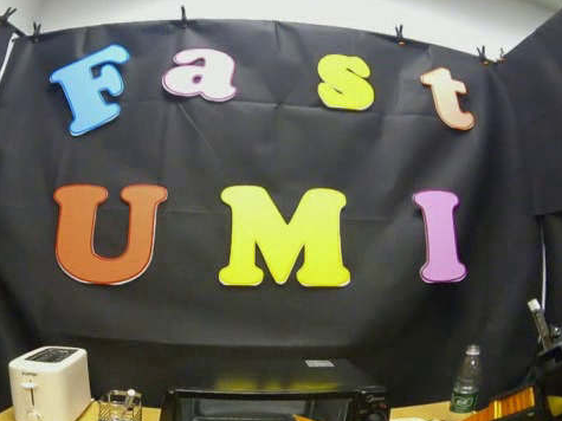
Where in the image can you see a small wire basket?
(120,415)

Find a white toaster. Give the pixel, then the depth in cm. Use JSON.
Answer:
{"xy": [50, 387], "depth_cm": 51.4}

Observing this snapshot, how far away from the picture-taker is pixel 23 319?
2.546ft

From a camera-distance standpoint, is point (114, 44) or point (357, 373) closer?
point (357, 373)

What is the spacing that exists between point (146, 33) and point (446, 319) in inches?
53.27

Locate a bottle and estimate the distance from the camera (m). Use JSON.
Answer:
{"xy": [465, 381], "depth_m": 0.619}

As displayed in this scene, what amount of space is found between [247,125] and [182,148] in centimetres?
19.6

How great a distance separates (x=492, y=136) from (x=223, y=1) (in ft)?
3.837

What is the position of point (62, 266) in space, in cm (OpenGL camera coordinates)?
(-55.5, -15.3, -83.8)

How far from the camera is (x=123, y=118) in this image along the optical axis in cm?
99.6

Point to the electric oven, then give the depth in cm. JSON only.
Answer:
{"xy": [264, 416], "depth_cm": 63.7}

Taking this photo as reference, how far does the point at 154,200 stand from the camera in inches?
37.10

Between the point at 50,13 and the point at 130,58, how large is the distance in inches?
30.19

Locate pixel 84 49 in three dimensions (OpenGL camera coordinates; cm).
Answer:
(-60.5, 64.2, -103.4)

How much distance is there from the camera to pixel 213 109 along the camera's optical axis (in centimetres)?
104.3

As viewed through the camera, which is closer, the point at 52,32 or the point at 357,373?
the point at 357,373

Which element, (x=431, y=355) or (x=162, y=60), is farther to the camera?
(x=162, y=60)

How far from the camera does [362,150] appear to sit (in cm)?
109.0

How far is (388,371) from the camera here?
0.891m

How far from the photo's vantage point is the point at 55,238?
857 millimetres

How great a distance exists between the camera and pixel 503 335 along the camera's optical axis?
0.966 metres
